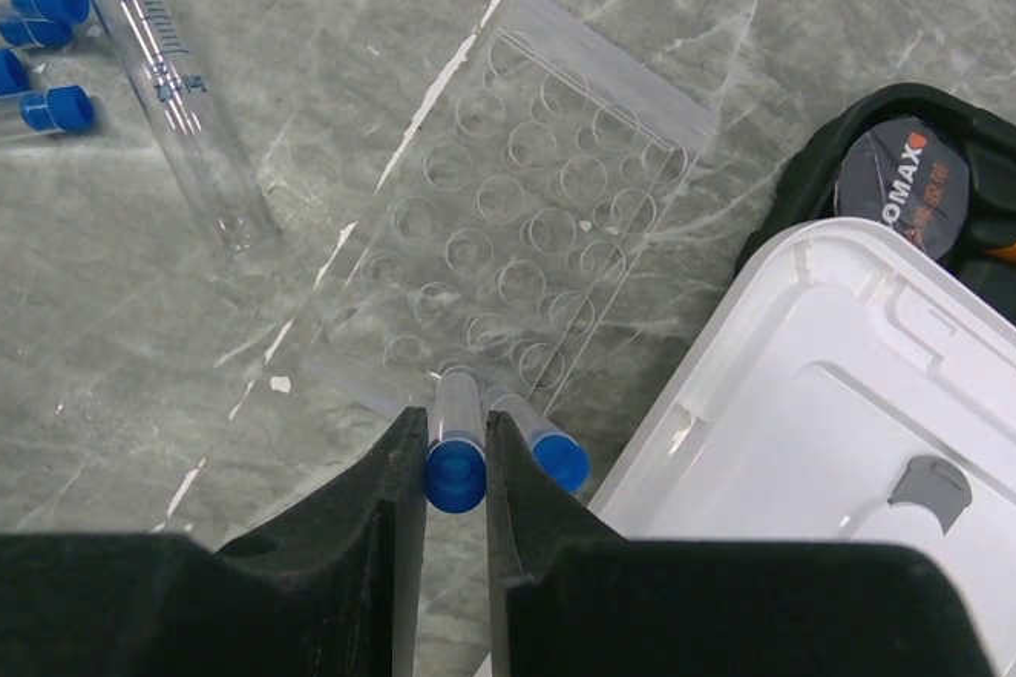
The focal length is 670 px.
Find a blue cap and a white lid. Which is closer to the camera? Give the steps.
Blue cap: at (454, 461), depth: about 12.4 cm
White lid: at (855, 372), depth: about 21.4 cm
Compare the depths: 12.4 < 21.4
Answer: blue cap
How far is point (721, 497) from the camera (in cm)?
22.0
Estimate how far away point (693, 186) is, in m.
0.245
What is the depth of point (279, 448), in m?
0.235
